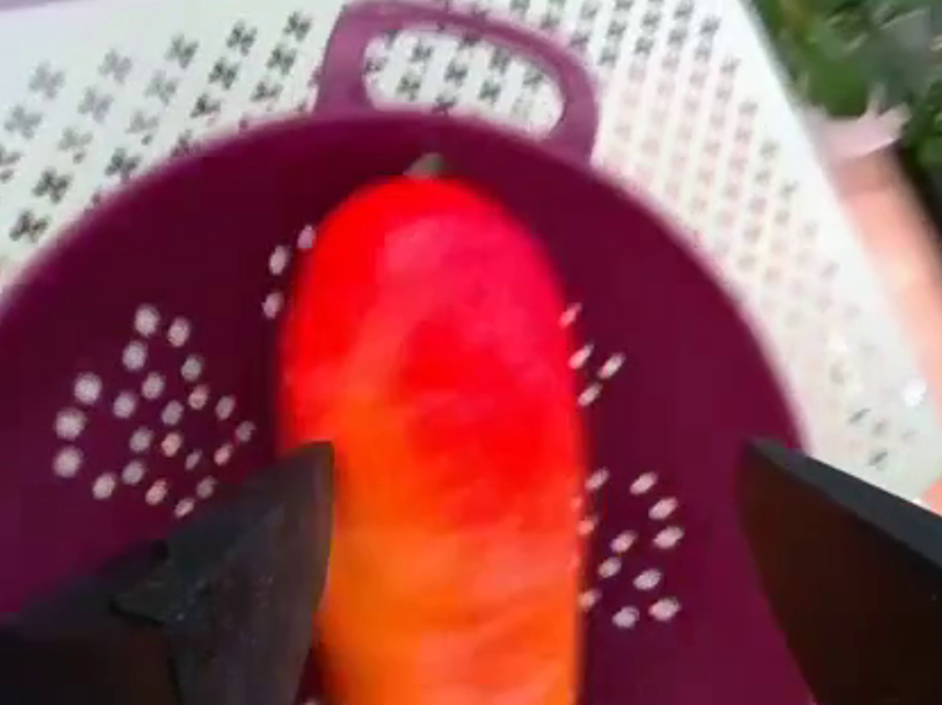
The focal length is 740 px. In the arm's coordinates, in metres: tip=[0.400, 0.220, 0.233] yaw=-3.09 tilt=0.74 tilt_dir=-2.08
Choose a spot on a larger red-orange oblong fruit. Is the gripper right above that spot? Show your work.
Larger red-orange oblong fruit: pixel (431, 433)
Going straight down, the gripper lands at: (491, 471)
Error right in the picture ≈ -0.010 m
Error up in the picture ≈ 0.006 m
Picture right, in the arm's axes = (cos(yaw), sin(yaw)) = (cos(-3.09), sin(-3.09)) = (-0.999, -0.052)
Picture up, in the arm's axes = (-sin(yaw), cos(yaw)) = (0.052, -0.999)
Move = error right × picture right + error up × picture up = -0.010 × (-0.999, -0.052) + 0.006 × (0.052, -0.999) = (0.010, -0.005) m
New position = tip + move = (0.400, 0.220) + (0.010, -0.005) = (0.410, 0.215) m
Length of the move = √(0.010² + (-0.005)²) = 0.011 m
Lined up (within 0.02 m)? 0.011 < 0.02, so yes
